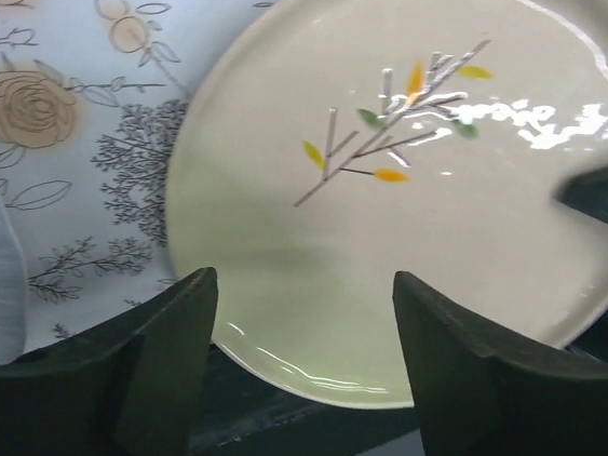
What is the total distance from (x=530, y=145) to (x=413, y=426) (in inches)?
9.04

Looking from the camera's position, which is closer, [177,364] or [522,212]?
[177,364]

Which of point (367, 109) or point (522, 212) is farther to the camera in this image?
point (522, 212)

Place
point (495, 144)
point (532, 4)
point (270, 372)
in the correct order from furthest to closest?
point (270, 372), point (495, 144), point (532, 4)

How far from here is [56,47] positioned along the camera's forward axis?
142 millimetres

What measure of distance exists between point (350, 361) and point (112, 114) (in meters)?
0.149

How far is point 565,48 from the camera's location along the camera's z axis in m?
0.157

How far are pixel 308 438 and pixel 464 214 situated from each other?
0.176m

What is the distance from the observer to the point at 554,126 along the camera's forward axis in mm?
170

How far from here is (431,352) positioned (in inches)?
4.14

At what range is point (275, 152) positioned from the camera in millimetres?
167

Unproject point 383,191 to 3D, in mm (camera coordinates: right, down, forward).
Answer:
(33, -15, 177)

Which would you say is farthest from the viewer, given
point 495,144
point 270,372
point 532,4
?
point 270,372

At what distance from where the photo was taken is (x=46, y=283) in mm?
168

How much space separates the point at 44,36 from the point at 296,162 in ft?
0.314

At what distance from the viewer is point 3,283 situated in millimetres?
127

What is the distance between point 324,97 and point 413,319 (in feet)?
0.289

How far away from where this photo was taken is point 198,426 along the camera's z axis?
0.227 m

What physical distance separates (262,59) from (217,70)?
17mm

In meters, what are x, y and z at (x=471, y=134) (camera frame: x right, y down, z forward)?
(0.068, -0.038, 0.170)

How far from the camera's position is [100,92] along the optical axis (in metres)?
0.152

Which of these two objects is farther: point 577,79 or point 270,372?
point 270,372

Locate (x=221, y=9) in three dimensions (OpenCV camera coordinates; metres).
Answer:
(-0.031, -0.083, 0.160)
